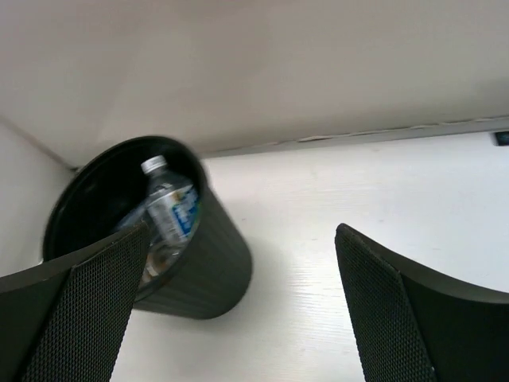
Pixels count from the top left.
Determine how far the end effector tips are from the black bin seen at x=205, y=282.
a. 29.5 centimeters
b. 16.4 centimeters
a
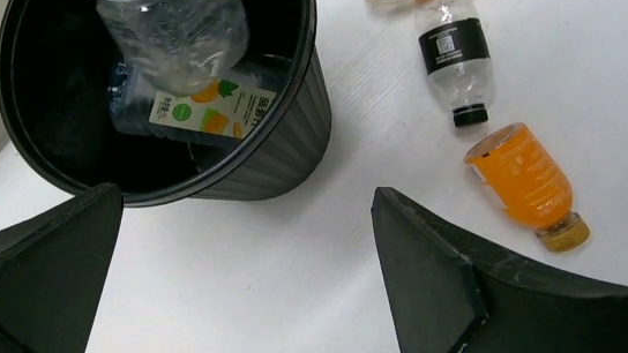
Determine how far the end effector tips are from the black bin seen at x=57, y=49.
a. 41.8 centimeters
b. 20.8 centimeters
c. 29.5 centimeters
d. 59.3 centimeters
c
